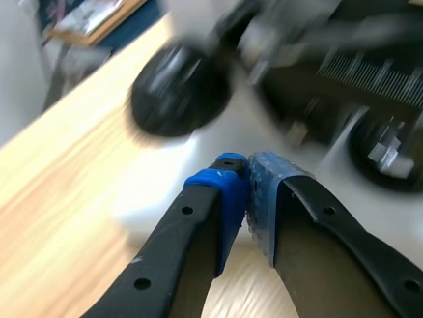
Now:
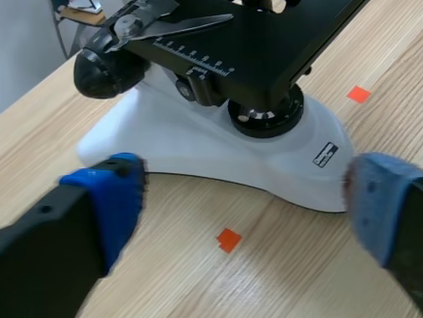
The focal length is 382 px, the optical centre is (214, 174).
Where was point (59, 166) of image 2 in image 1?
[78, 228]
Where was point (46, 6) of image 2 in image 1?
[29, 29]
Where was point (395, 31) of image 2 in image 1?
out of view
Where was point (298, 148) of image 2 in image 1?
out of view
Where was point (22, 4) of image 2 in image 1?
[2, 27]
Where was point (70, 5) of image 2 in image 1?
[57, 28]
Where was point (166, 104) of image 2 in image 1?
[243, 147]
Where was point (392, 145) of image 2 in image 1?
out of view
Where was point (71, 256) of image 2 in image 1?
on the gripper
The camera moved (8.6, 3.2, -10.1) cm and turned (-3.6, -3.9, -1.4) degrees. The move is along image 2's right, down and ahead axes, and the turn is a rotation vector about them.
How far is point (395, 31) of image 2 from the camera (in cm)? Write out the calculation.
In image 1: out of view, so can't triangulate
Depth by eye: about 44.8 cm
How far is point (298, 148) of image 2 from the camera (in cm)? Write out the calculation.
In image 1: out of view, so can't triangulate
Depth by eye: about 31.4 cm
